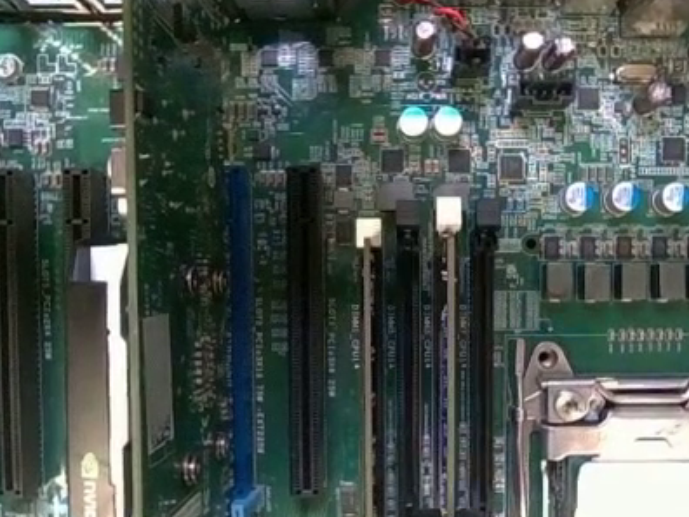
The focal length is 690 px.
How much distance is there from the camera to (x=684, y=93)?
189 millimetres

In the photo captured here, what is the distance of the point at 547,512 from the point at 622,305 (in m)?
0.062

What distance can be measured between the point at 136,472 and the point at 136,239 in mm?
42

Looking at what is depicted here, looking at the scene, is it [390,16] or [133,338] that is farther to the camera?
[390,16]

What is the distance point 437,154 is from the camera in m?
0.195

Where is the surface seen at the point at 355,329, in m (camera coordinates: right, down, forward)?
(0.003, 0.020, 0.192)

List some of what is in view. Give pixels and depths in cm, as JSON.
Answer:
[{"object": "bare processor socket", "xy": [649, 488], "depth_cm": 17.9}, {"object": "motherboard", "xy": [675, 105], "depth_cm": 19.0}]

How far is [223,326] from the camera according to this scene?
0.177 m

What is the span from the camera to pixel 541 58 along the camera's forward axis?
7.49 inches

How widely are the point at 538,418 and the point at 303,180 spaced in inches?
3.64

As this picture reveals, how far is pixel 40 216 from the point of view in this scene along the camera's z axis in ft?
0.661

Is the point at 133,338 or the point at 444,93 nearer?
the point at 133,338

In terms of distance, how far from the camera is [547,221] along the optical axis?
0.191 metres

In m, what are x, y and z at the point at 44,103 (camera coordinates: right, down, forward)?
(-0.084, -0.043, 0.203)

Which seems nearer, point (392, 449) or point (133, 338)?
point (133, 338)

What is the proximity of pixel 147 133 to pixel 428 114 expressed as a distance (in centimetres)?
8.7

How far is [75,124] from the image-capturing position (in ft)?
0.665

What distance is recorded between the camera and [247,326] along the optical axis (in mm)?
192
